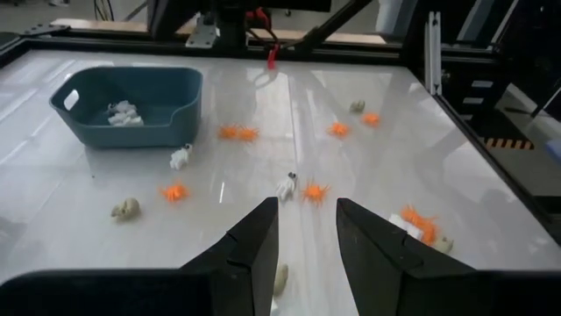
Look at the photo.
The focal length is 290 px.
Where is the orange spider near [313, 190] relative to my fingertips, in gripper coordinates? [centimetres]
Move the gripper 2.2 centimetres right, 8.1 centimetres down and 18.3 centimetres forward.
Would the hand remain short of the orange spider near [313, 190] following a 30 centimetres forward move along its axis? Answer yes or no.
No
